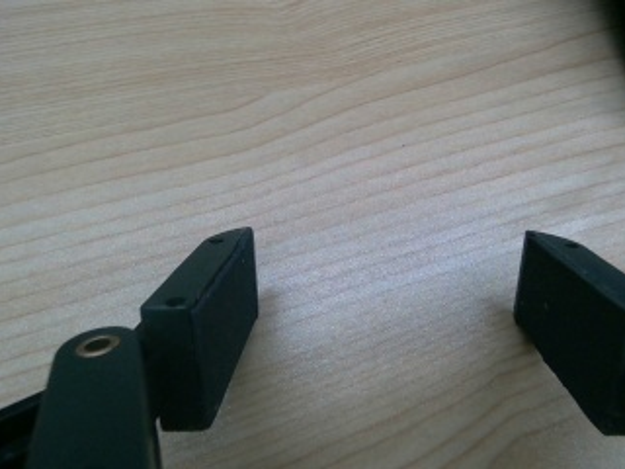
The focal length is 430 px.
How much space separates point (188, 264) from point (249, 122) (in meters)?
0.079

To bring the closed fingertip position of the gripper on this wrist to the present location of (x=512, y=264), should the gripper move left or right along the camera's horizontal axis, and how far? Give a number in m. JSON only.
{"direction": "right", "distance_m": 0.037}

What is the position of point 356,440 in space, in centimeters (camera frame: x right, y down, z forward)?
(1.0, 4.8, 9.7)

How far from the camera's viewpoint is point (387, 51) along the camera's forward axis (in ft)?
0.517

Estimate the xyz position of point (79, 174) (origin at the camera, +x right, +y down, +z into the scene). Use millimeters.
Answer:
(-72, -19, 138)

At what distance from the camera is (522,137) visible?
136 millimetres

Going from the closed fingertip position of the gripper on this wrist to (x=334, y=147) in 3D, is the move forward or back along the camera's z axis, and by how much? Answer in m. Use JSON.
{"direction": "forward", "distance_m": 0.026}

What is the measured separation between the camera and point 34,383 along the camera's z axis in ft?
0.356

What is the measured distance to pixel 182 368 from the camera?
6.7 cm

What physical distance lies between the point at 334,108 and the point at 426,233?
56 millimetres

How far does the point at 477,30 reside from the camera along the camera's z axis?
0.161 m

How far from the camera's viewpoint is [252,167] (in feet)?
0.446

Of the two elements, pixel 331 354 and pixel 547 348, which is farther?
pixel 331 354

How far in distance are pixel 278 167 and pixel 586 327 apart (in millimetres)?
96

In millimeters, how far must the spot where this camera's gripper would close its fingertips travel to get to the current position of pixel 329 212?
25

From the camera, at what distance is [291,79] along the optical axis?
0.153m

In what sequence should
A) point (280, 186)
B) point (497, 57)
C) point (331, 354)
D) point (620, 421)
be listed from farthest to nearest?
point (497, 57) > point (280, 186) > point (331, 354) > point (620, 421)

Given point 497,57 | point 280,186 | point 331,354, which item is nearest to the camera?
point 331,354

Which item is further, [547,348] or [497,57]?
[497,57]

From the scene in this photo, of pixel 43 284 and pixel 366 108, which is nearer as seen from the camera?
pixel 43 284

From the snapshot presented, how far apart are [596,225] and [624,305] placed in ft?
0.236

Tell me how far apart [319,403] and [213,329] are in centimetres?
4.3

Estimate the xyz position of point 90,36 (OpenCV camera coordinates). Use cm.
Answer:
(-8.5, -7.6, 16.9)

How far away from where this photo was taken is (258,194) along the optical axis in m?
0.131

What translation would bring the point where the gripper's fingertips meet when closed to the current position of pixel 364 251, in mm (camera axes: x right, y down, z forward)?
(-4, -3, 8)

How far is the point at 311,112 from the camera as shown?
0.477ft

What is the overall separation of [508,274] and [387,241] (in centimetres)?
3.5
